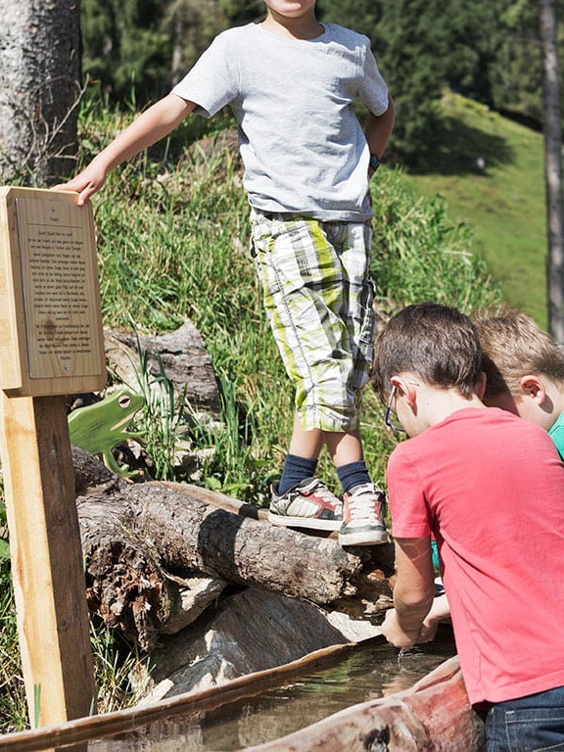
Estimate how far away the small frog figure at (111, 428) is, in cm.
375.0
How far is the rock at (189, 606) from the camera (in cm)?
335.5
